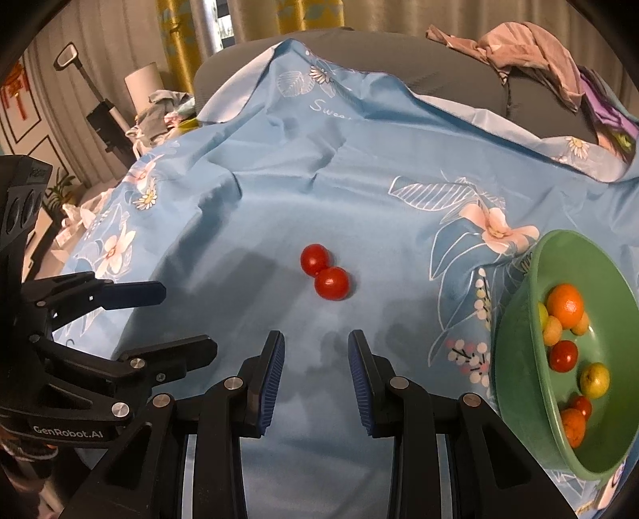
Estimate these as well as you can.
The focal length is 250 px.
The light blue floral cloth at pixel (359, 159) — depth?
The camera is 12.1 inches from the light blue floral cloth at pixel (359, 159).
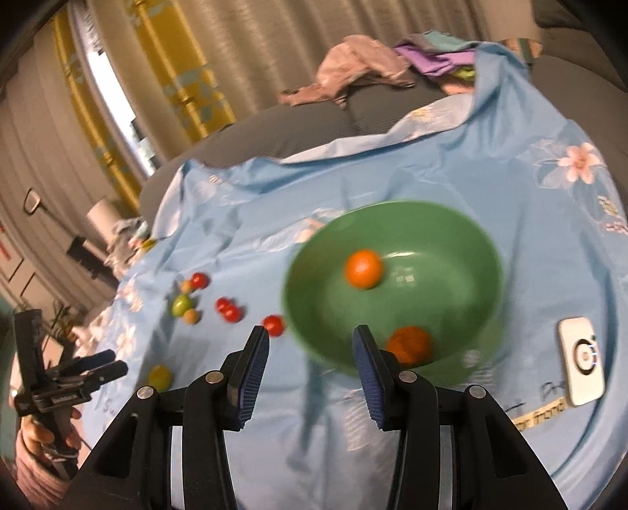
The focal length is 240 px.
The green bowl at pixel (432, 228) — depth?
The camera is 10.3 inches from the green bowl at pixel (432, 228).
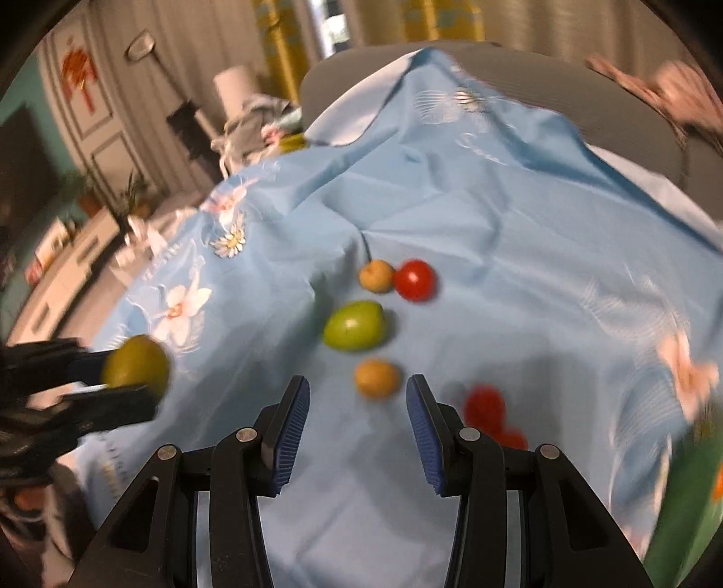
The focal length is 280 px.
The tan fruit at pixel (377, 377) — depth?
The camera is 6.4 inches from the tan fruit at pixel (377, 377).
